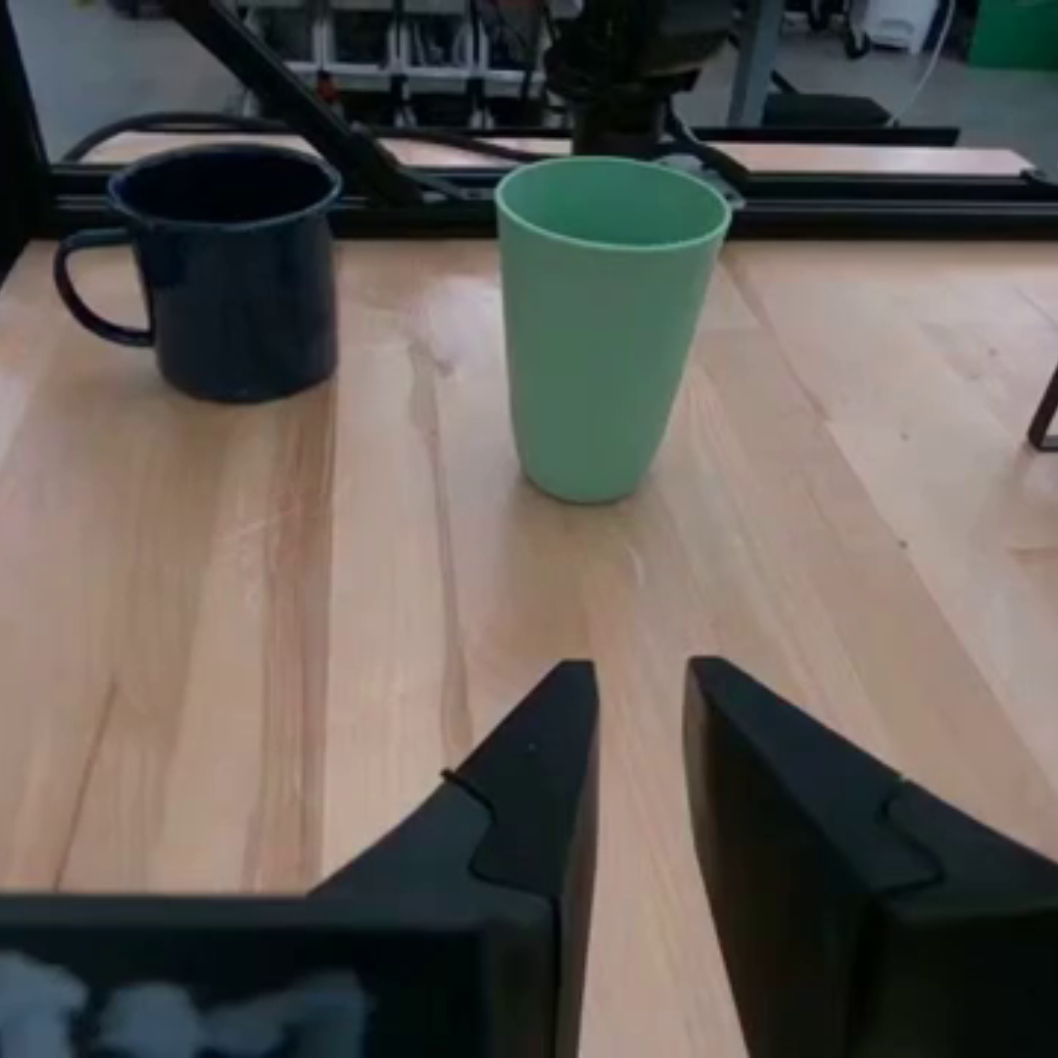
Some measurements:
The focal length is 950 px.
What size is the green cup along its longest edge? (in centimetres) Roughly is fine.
~13 centimetres
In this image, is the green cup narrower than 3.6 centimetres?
no
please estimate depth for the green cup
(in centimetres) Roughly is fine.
~38 centimetres
